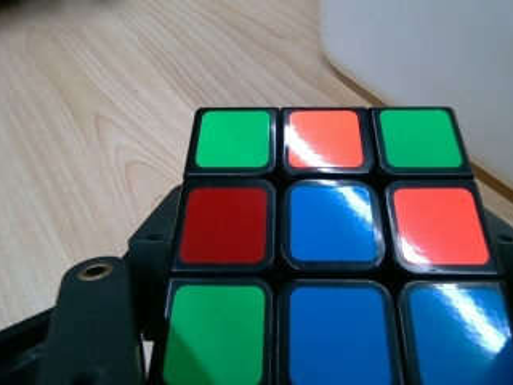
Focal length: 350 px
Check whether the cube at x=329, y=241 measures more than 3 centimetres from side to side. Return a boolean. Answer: false
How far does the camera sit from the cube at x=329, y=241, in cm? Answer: 6.6
